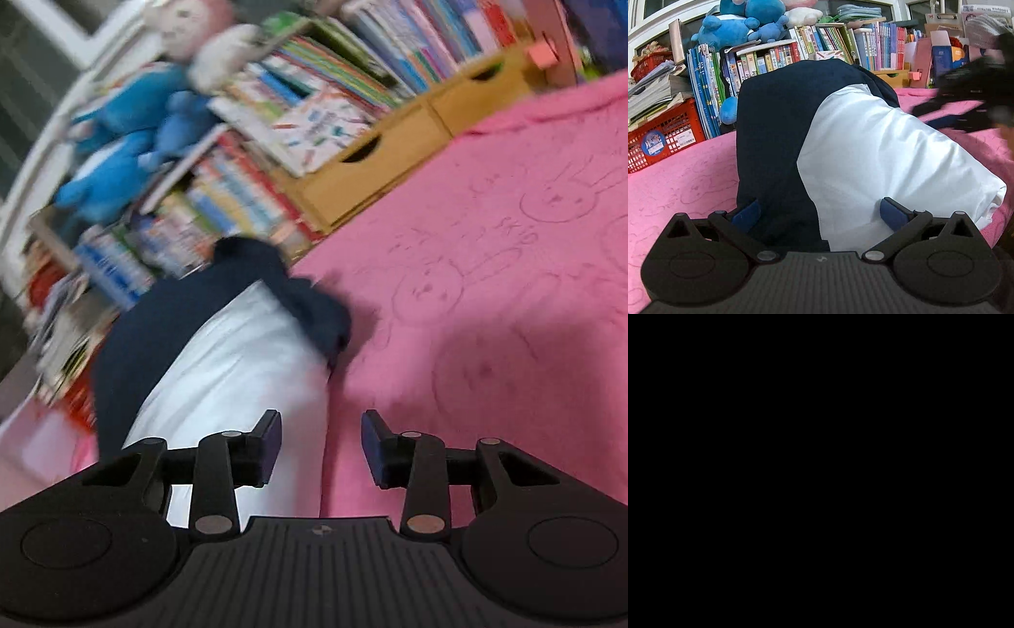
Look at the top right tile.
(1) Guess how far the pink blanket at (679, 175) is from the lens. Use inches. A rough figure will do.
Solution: 11
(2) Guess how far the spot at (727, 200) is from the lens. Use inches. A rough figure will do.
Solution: 8
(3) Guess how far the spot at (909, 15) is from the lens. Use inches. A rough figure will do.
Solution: 29
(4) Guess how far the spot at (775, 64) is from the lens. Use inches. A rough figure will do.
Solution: 21
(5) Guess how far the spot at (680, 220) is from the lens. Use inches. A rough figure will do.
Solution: 3
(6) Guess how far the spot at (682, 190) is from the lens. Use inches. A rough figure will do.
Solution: 9
